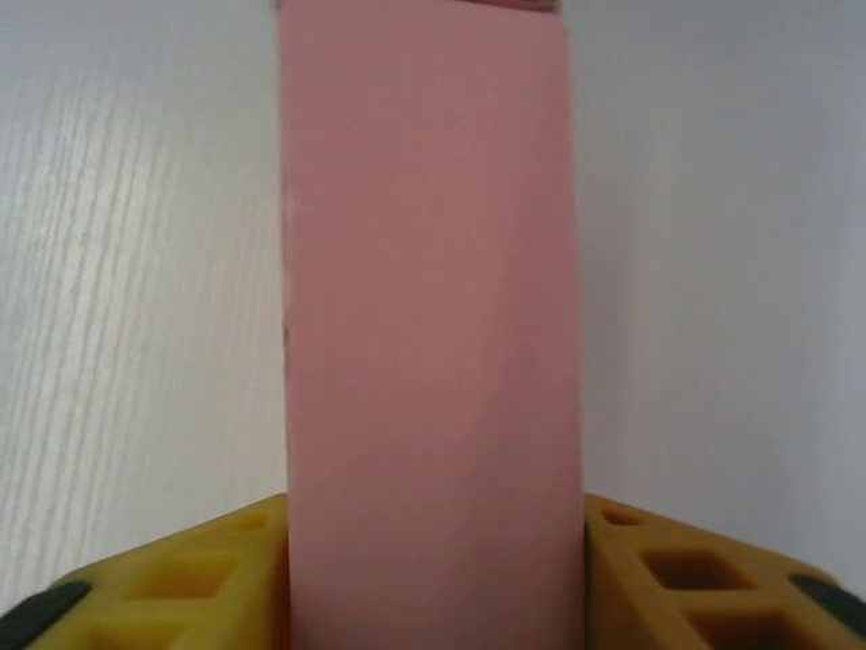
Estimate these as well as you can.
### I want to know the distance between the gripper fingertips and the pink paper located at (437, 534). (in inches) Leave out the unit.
0.8

